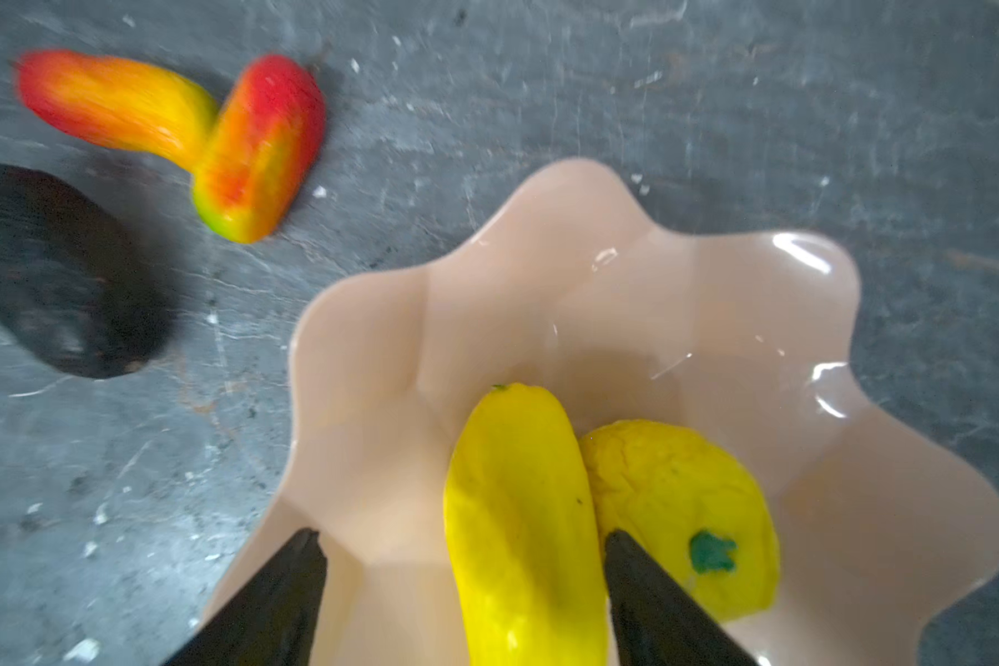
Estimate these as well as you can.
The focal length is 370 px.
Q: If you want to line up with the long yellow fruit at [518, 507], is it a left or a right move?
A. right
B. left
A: A
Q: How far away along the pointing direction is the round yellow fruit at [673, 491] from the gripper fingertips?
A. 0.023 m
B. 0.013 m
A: A
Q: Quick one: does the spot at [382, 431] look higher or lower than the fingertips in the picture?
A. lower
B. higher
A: B
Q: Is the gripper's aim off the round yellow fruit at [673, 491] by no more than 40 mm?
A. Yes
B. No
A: B
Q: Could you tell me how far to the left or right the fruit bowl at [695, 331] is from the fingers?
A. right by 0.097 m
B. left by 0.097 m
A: A
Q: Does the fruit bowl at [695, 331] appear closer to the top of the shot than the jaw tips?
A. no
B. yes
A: B
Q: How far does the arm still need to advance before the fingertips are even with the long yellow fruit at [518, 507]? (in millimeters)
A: 18 mm.
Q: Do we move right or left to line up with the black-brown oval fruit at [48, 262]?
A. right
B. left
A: B
